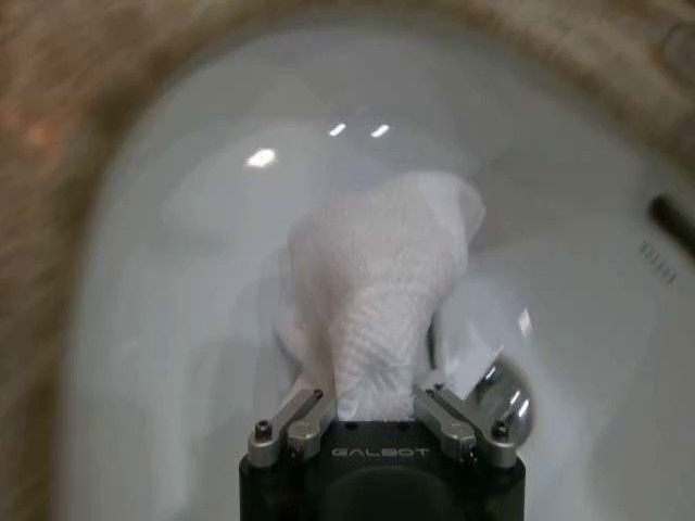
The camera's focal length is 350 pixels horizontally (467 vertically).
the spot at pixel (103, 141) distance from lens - 180 mm
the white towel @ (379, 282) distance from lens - 170 mm
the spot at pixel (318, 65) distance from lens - 249 mm
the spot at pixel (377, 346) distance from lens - 157 mm
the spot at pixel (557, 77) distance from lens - 236 mm
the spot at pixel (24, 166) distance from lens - 153 mm
